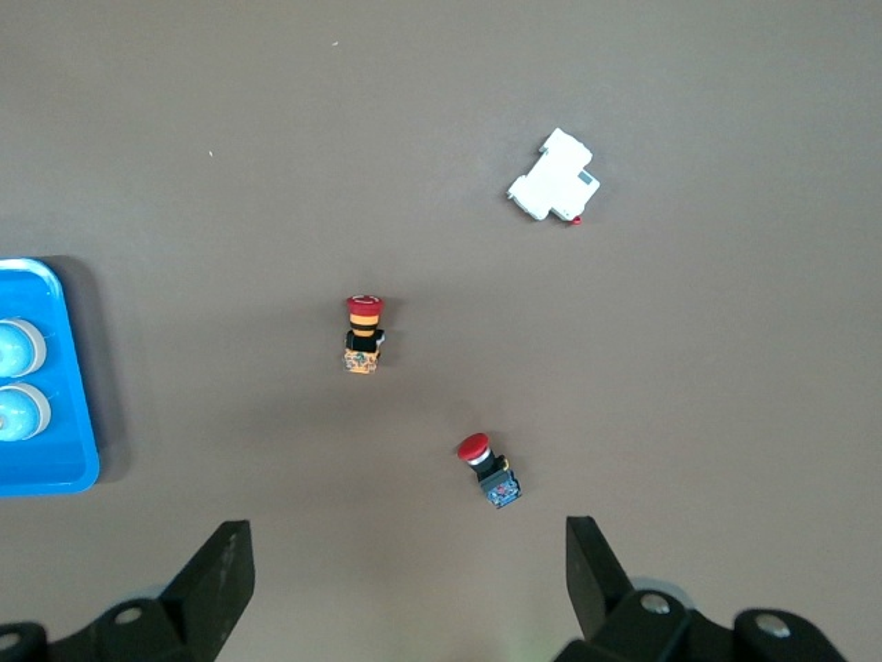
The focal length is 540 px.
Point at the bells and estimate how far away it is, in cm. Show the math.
Location: (15, 348)
Edges: (23, 320), (23, 375)
Span in pixels = 375 − 320 = 55 px
True span ≈ 6.0 cm
Distance from the camera = focal length × true span ÷ span in pixels = 540 × 6.0 ÷ 55 = 58.9 cm
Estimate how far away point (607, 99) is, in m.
0.518
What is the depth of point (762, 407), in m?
0.576
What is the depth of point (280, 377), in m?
0.588
